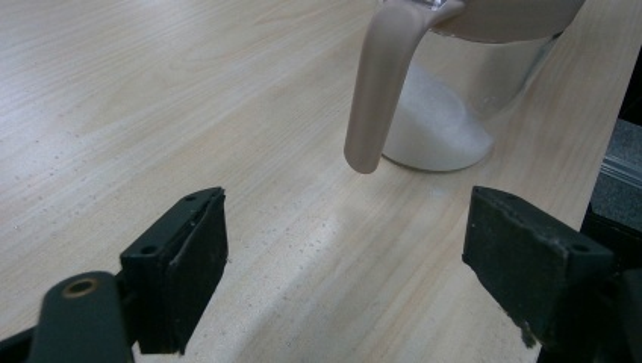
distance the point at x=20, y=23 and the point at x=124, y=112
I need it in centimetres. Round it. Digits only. 15
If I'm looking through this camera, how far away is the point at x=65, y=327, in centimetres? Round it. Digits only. 5
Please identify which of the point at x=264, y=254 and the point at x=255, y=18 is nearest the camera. point at x=264, y=254
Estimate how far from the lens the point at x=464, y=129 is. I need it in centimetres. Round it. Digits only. 17
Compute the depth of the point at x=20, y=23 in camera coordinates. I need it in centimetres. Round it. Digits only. 26
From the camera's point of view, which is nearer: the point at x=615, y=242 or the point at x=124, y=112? point at x=124, y=112
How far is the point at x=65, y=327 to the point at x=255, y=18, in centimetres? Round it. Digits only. 28
